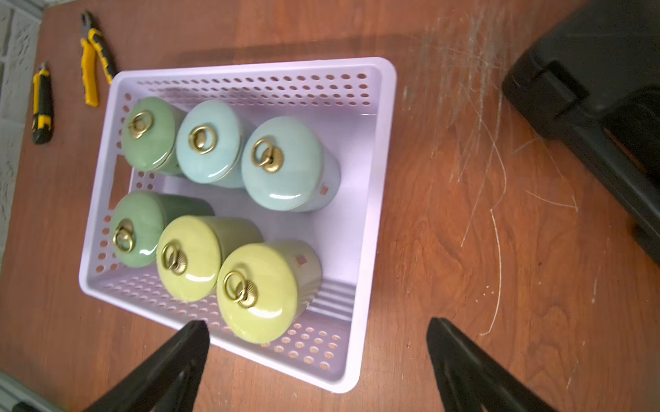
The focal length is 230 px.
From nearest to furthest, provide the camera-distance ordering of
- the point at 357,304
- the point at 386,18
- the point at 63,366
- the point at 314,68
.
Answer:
the point at 357,304 → the point at 314,68 → the point at 386,18 → the point at 63,366

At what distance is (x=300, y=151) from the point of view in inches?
7.42

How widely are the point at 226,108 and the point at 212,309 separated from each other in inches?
7.86

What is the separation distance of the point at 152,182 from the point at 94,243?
0.321 feet

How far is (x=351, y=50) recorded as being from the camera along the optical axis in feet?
0.901

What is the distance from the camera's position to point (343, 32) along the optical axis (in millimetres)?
279

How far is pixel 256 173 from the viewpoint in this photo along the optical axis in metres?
0.201

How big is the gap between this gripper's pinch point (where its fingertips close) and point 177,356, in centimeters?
5.1

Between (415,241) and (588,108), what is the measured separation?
156 mm

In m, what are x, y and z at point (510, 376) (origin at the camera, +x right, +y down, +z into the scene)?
(0.058, 0.049, 0.069)

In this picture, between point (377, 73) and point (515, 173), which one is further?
point (515, 173)

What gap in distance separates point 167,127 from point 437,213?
0.292 metres

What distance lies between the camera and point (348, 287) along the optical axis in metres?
0.258

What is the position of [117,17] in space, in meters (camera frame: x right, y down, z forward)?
(-0.357, -0.306, 0.408)

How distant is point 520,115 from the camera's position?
8.64 inches

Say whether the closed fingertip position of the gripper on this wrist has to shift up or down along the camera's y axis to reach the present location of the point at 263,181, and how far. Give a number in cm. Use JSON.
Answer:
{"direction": "up", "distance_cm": 6.7}

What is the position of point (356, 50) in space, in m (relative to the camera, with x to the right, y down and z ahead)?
(0.045, -0.167, 0.272)

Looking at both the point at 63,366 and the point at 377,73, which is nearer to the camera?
the point at 377,73

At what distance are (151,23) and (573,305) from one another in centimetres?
64.2

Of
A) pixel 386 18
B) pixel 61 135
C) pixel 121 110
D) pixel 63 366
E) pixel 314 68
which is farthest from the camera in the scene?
pixel 61 135

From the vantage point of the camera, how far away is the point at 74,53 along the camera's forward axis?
43.8 cm

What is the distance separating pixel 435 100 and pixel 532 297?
19.7 centimetres

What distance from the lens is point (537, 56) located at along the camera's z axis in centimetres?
17.5

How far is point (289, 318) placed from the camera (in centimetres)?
18.9

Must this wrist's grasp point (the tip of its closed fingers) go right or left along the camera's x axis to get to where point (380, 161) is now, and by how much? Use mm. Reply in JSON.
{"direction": "right", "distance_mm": 47}

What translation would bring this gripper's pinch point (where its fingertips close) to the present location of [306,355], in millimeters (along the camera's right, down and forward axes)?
(-12, 74, 107)
